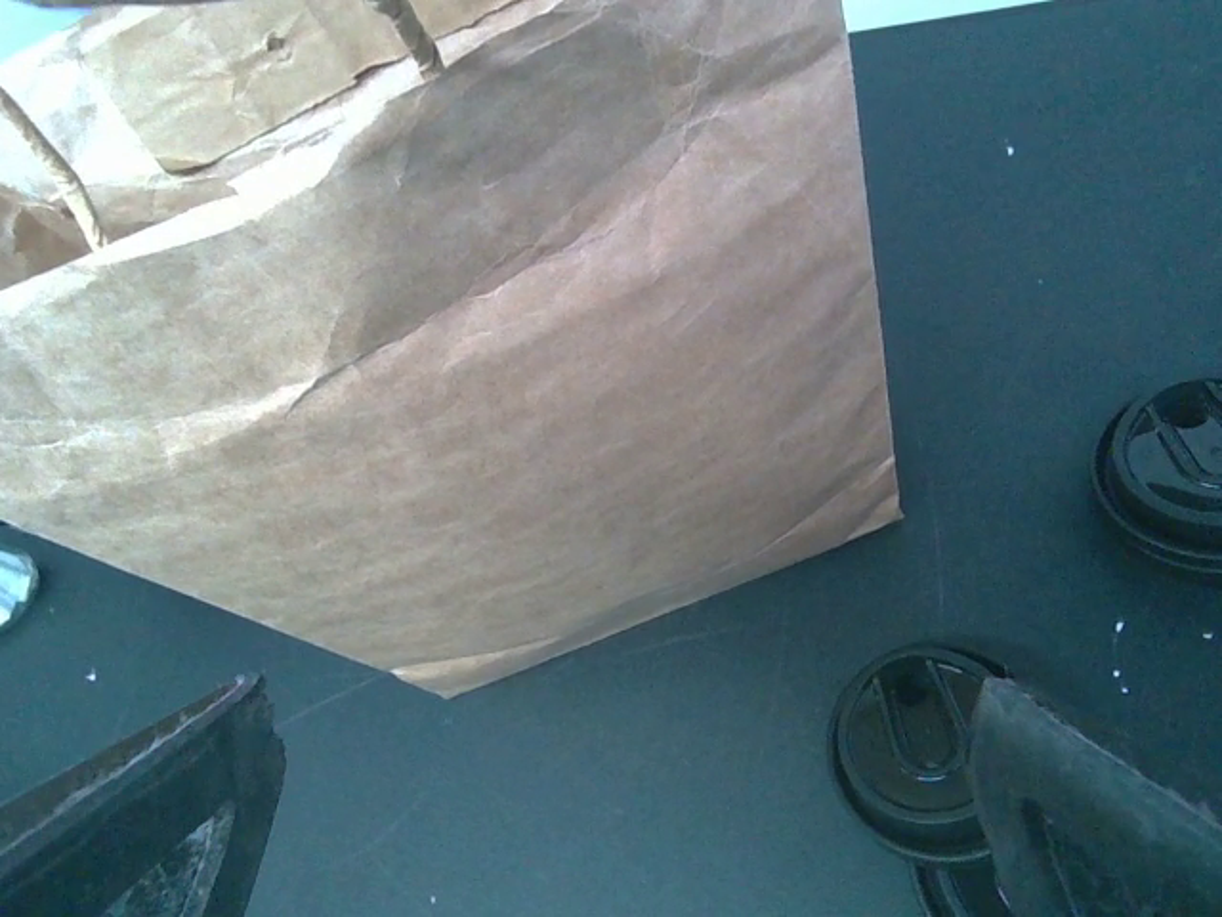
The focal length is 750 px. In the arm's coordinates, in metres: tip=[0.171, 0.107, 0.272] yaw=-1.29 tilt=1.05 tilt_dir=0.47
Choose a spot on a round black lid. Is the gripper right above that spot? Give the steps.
Round black lid: pixel (1159, 449)
Where the gripper would land: (821, 872)
Offset right in the picture ≈ 0.165 m
Offset up in the picture ≈ 0.149 m
Picture right, in the arm's axes = (cos(yaw), sin(yaw)) = (cos(-1.29), sin(-1.29)) = (0.277, -0.961)
Picture up, in the arm's axes = (-sin(yaw), cos(yaw)) = (0.961, 0.277)
Move = offset right · picture right + offset up · picture up = 0.165 · (0.277, -0.961) + 0.149 · (0.961, 0.277) = (0.189, -0.117) m
Goal = tip + move = (0.171, 0.107) + (0.189, -0.117) = (0.360, -0.010) m
Length of the move = √(0.189² + (-0.117)²) = 0.222 m
Lined up (within 0.02 m)? 0.222 ≥ 0.02, so no
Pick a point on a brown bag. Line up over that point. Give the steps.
Brown bag: pixel (503, 373)
Where the gripper would land: (821, 872)
Offset right in the picture ≈ -0.044 m
Offset up in the picture ≈ 0.099 m
Picture right, in the arm's axes = (cos(yaw), sin(yaw)) = (cos(-1.29), sin(-1.29)) = (0.277, -0.961)
Picture up, in the arm's axes = (-sin(yaw), cos(yaw)) = (0.961, 0.277)
Move = offset right · picture right + offset up · picture up = -0.044 · (0.277, -0.961) + 0.099 · (0.961, 0.277) = (0.083, 0.070) m
Goal = tip + move = (0.171, 0.107) + (0.083, 0.070) = (0.254, 0.177) m
Length of the move = √(0.083² + 0.070²) = 0.109 m
Already lined up (within 0.02 m)? 0.109 ≥ 0.02, so no
